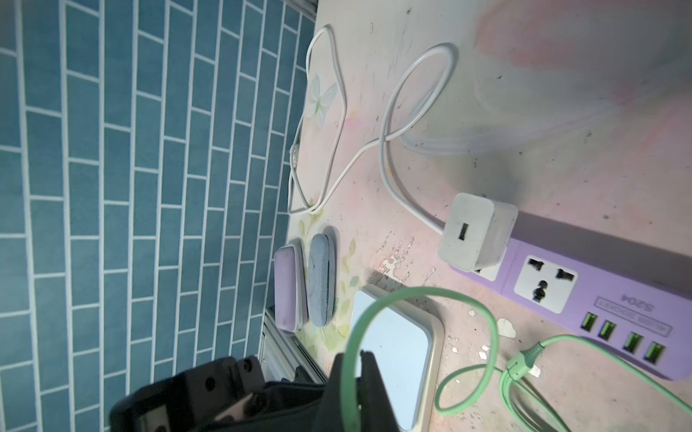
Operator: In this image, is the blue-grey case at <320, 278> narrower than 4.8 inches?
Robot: Yes.
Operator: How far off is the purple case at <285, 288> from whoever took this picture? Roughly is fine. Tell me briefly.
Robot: Looks like 21 inches.
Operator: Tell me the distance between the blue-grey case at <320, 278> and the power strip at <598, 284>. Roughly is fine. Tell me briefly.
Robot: Looks like 14 inches.
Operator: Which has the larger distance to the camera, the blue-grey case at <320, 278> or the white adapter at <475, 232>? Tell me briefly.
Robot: Looks like the blue-grey case.
